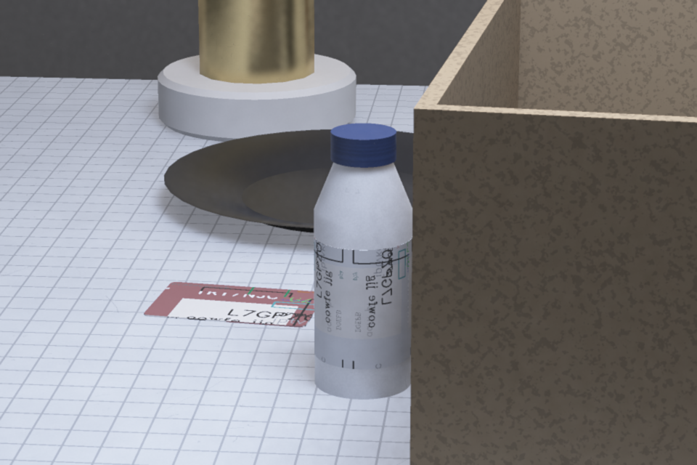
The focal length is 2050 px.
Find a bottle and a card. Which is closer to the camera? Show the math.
Bottle: at (363, 268), depth ≈ 93.1 cm
Card: at (234, 304), depth ≈ 107.3 cm
Comparison: 93.1 < 107.3
Closer to the camera: bottle
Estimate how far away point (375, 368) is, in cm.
94.7
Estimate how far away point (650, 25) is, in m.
1.048
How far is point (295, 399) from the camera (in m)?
0.951
